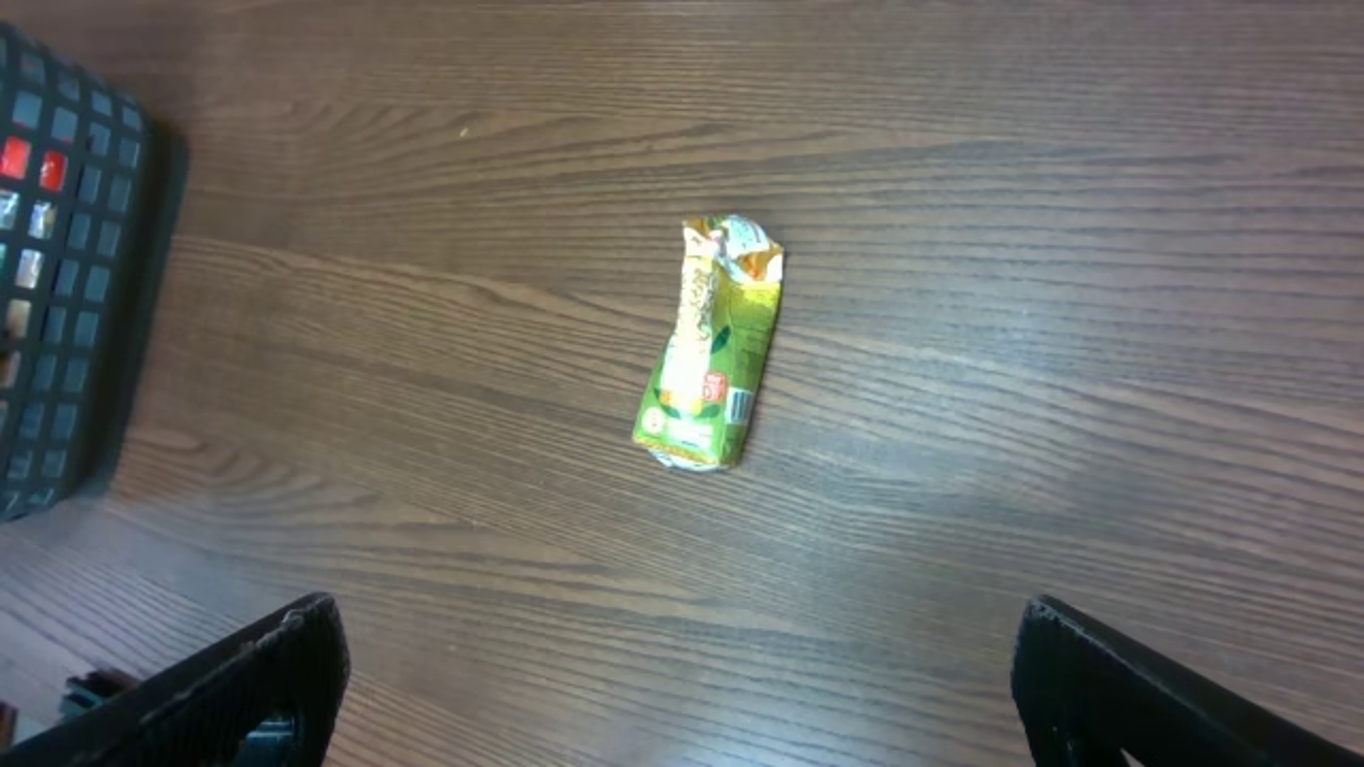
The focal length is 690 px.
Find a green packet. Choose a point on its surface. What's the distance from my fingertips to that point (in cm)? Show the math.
Where the fingertips would meet: pixel (673, 633), depth ≈ 9.5 cm
Green packet: pixel (693, 416), depth ≈ 37.0 cm
Ahead = object depth - fingertip depth = 37.0 - 9.5 = 27.5 cm
Right of the fingertips ≈ 1.0 cm
Down from the fingertips ≈ -1.5 cm
Straight-line distance = √(ahead² + right² + down²) = √(27.5² + 1.0² + (-1.5)²) = 27.6 cm
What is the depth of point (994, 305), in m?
0.368
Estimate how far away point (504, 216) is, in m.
0.479
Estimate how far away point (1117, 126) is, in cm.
35.8
